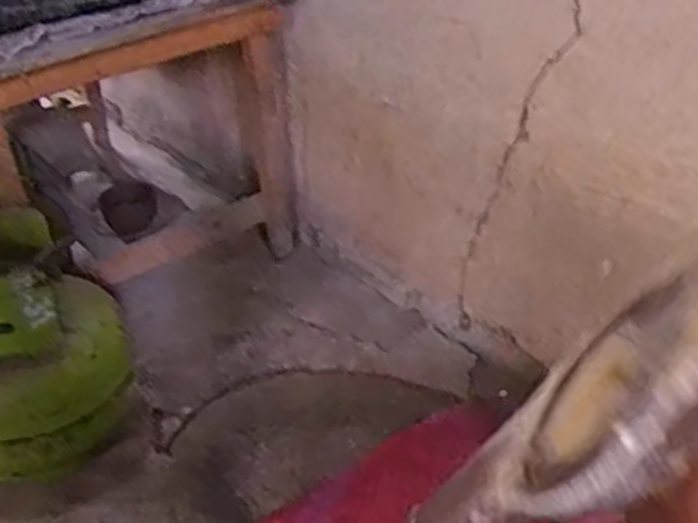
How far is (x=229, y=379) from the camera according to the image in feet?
4.081

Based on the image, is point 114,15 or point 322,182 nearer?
point 114,15

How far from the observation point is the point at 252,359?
1249 millimetres

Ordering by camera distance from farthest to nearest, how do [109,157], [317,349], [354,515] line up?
[109,157] → [317,349] → [354,515]

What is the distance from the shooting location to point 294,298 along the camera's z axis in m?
1.420

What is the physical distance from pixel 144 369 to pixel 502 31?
66.0 centimetres

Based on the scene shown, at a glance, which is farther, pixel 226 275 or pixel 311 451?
pixel 226 275

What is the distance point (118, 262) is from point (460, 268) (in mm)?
536

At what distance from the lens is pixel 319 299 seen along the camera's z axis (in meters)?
1.339

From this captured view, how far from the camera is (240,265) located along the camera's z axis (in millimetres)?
1438

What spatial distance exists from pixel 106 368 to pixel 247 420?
210mm

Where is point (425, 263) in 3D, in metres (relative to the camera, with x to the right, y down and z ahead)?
(0.103, 0.003, 1.183)

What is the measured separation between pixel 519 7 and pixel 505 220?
23.9 centimetres

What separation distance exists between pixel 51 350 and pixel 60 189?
36.5cm

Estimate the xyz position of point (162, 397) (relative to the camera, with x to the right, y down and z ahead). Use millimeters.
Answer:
(-265, 193, 1211)

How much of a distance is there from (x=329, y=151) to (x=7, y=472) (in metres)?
0.681

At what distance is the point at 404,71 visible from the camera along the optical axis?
1115 millimetres

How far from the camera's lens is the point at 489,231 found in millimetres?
1042

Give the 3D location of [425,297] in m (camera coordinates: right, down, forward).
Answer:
(0.106, 0.050, 1.218)

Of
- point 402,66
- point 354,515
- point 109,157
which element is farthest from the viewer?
point 109,157

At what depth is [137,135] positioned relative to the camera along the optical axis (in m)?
1.829

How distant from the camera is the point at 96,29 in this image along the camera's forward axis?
105.2cm

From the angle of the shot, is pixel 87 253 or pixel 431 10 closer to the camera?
pixel 431 10
